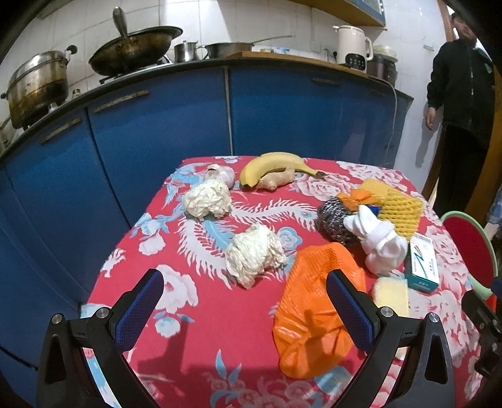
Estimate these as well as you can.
If the crumpled white paper wad were pushed toward the right edge of the photo, would it get horizontally farther from the steel-wool scourer? Answer: no
If a zoomed-in crop is centered on the steel-wool scourer and I want it on the crumpled white paper wad instead, which way do I slide the crop, right or left? Answer: left
